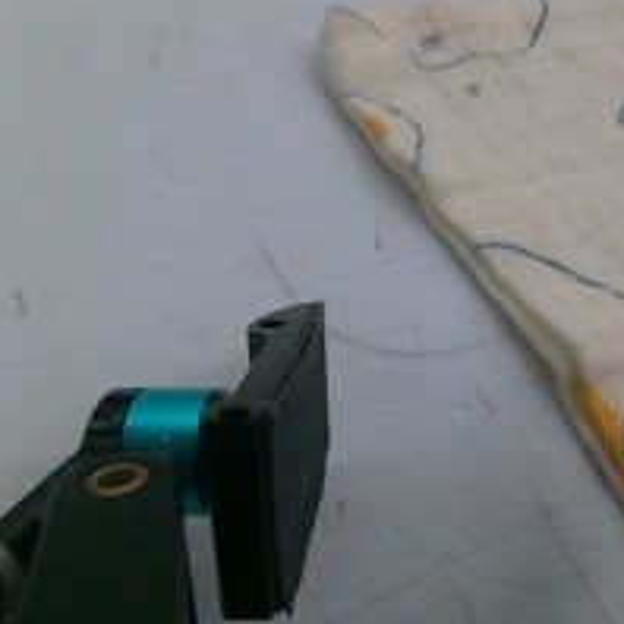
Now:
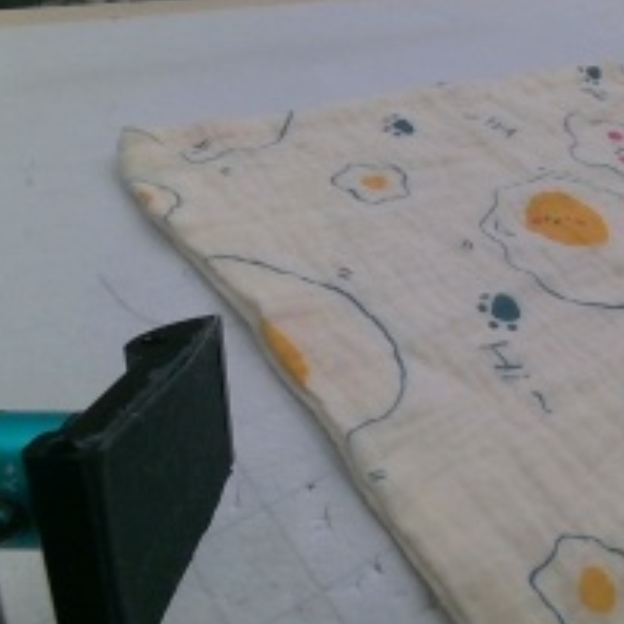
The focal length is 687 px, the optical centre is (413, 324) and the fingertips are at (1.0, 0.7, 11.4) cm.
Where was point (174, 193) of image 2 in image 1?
[410, 122]
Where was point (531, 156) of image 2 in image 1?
out of view
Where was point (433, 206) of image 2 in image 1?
out of view
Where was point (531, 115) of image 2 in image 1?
out of view
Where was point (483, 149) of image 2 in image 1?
out of view
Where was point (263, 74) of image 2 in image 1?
out of view
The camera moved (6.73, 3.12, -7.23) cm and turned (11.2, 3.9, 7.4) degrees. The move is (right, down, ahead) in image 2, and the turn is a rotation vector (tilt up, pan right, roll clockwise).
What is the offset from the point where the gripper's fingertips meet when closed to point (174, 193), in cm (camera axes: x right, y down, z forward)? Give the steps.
In image 1: (410, 122)
Lens distortion: small
Without the rotation = (410, 122) rotated by (-11.2, -3.9, -7.4) degrees = (347, 266)
Shift in x = 347 - 174 = 173 px
Pixels from centre = 347 - 413 = -66 px
Depth = (focal length × move right - pixels from centre × move ahead) / shift = (687 × 6.73 - (-66) × (-7.23)) / 173 = (4623.51 - 477.18) / 173 = 4146.33 / 173 = 24.0 cm
Right of the camera = (x - centre x) × depth / focal length = (174 - 413) × 24.0 / 687 = -8.3 cm
Down from the camera = (y - centre y) × depth / focal length = (193 - 324) × 24.0 / 687 = -4.6 cm
Offset = (right, down, depth) - fingertips = (-8.3, -4.6, 24.0) - (1.0, 0.7, 11.4) = (-9.3, -5.3, 12.6) cm
Between the fingers? no
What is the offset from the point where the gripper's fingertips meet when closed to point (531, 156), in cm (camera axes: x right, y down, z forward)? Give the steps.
In image 1: out of view, so can't triangulate
Depth by eye ≈ 31.0 cm
Right of the camera = (x - centre x) × depth / focal length = (531 - 413) × 31.0 / 687 = 5.3 cm
Down from the camera = (y - centre y) × depth / focal length = (156 - 324) × 31.0 / 687 = -7.6 cm
Offset = (right, down, depth) - fingertips = (5.3, -7.6, 31.0) - (1.0, 0.7, 11.4) = (4.3, -8.3, 19.6) cm
Between the fingers? no
